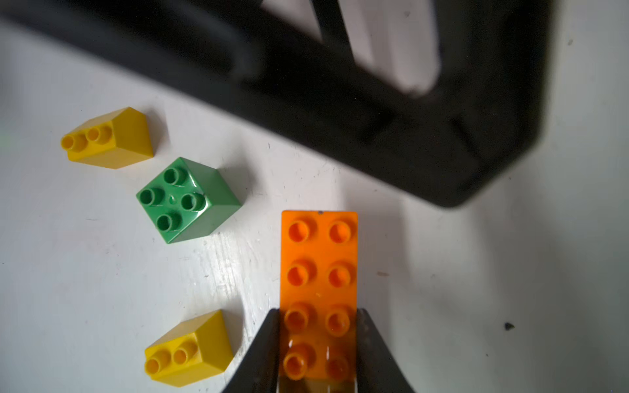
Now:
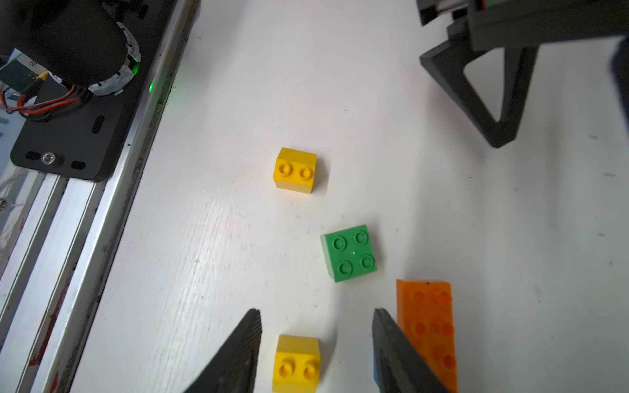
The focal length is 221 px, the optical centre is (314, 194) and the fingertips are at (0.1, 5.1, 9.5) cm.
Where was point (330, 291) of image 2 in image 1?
[217, 253]
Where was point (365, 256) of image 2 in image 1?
[186, 195]
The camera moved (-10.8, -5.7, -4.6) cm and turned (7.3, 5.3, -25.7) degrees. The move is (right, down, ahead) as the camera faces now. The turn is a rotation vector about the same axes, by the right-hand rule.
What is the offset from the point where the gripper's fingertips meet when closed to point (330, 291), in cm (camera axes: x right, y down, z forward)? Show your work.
Same point in image 1: (217, 253)
Lens distortion: small
Corrected for the turn = (217, 253) rotated by (-7.3, -5.3, 25.7) degrees = (164, 230)
Shift in x = 164 - 330 = -166 px
Pixels from centre = 164 - 314 = -150 px
Depth = (focal length × move right - pixels from centre × move ahead) / shift = (221 × (-10.8) - (-150) × (-4.6)) / (-166) = (-2386.8 - 690) / (-166) = -3076.8 / (-166) = 18.5 cm
Right of the camera ≈ 1.3 cm
Down from the camera ≈ 7.6 cm
From the fingertips = (right, down, depth) - fingertips = (1.3, 7.6, 18.5) - (0.1, 5.1, 9.5) = (1.2, 2.5, 9.0) cm
Between the fingers? no
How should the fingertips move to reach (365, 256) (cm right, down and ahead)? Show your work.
Same point in image 1: (186, 195)
Lens distortion: small
Corrected for the turn = (186, 195) rotated by (-7.3, -5.3, 25.7) degrees = (166, 160)
Shift in x = 166 - 365 = -199 px
Pixels from centre = 166 - 314 = -148 px
Depth = (focal length × move right - pixels from centre × move ahead) / shift = (221 × (-10.8) - (-148) × (-4.6)) / (-199) = (-2386.8 - 680.8) / (-199) = -3067.6 / (-199) = 15.4 cm
Right of the camera ≈ 3.5 cm
Down from the camera ≈ 4.0 cm
From the fingertips = (right, down, depth) - fingertips = (3.5, 4.0, 15.4) - (0.1, 5.1, 9.5) = (3.4, -1.1, 5.9) cm
Between the fingers? no
